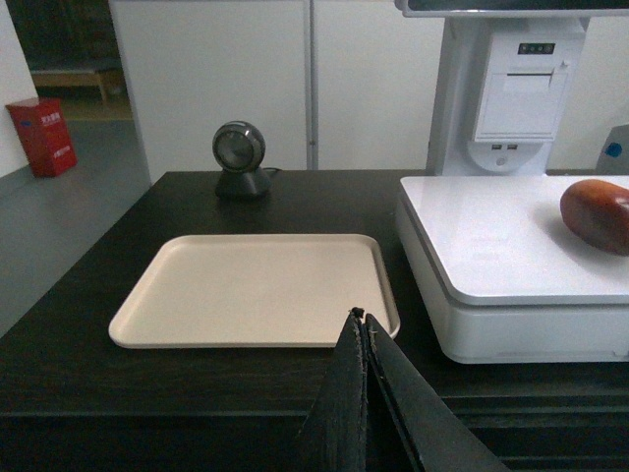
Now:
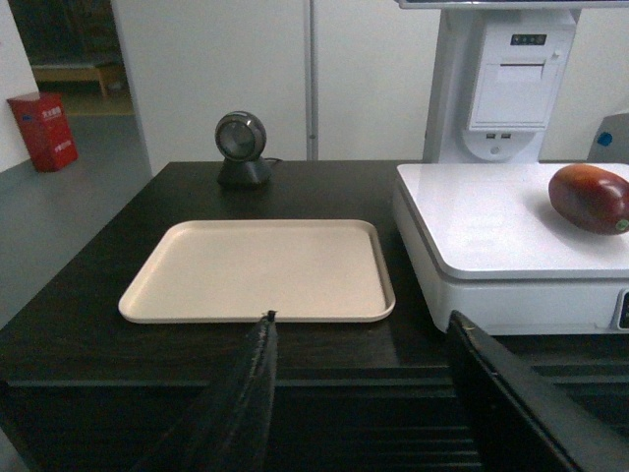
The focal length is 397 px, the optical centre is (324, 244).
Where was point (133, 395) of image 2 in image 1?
[121, 428]
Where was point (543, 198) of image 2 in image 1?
[552, 212]
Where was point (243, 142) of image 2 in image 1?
[241, 152]
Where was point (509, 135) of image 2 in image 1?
[516, 146]
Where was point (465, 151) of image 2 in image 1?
[470, 163]
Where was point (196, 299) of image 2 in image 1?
[190, 321]
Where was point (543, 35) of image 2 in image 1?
[552, 44]
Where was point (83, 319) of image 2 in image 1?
[70, 343]
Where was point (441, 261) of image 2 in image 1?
[449, 284]
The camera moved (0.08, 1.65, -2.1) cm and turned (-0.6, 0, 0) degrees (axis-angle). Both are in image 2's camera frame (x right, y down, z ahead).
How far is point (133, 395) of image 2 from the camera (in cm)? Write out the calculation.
In image 1: (121, 428)
Lens distortion: small
Corrected for the turn = (121, 428) rotated by (0.6, 0, 0) degrees = (122, 423)
Parallax in y = 423 - 395 = 28 px
Pixels from centre = 423 - 244 = 179 px
Depth = (focal length × move down - pixels from centre × move ahead) / parallax = (397 × 1.65 - 179 × (-2.1)) / 28 = (655.05 - (-375.9)) / 28 = 1030.95 / 28 = 36.8 cm
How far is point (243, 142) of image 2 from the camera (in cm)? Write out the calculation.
In image 1: (241, 152)
Lens distortion: small
Corrected for the turn = (241, 152) rotated by (0.6, 0, 0) degrees = (241, 148)
Parallax in y = 148 - 142 = 6 px, too small to triangulate
Depth ≈ 71.2 cm
